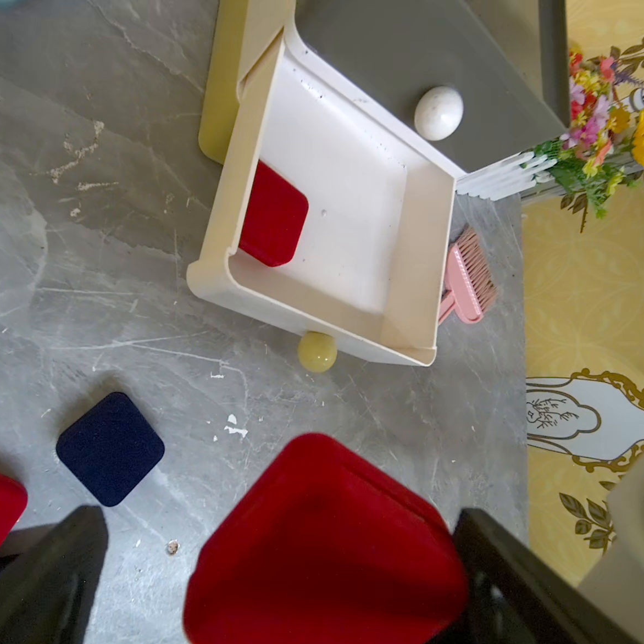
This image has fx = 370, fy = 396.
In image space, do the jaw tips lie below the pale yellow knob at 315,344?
yes

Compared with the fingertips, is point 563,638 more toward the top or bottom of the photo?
bottom

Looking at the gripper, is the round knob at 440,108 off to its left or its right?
right

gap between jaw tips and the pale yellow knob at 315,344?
0.170 meters

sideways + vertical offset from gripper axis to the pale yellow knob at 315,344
right 0.030 meters; down 0.044 meters

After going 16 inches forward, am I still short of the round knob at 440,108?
no

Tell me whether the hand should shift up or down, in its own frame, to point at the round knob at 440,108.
up

